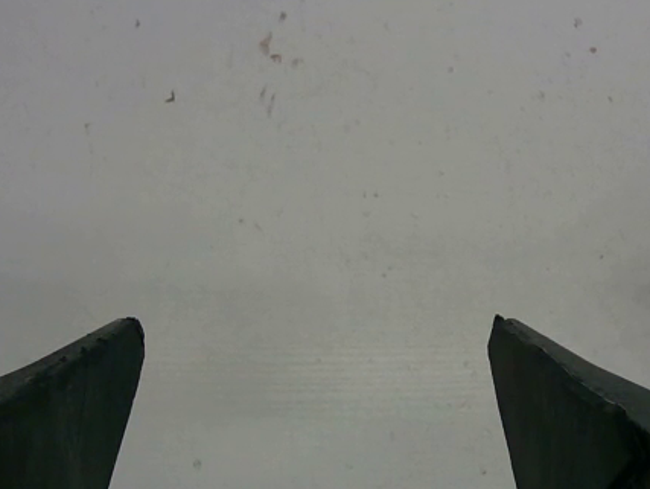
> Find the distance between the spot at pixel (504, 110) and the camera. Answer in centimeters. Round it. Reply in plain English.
Approximately 46 centimeters.
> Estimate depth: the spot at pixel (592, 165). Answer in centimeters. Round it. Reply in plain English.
Somewhere near 45 centimeters.
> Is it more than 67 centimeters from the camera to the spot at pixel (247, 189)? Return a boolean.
false
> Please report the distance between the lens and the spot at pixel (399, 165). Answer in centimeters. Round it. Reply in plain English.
Somewhere near 43 centimeters.
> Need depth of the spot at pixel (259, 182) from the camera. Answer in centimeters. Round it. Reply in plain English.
Its depth is about 41 centimeters.
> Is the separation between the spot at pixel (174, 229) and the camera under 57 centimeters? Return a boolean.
true
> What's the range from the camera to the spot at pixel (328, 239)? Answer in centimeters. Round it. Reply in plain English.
40 centimeters.
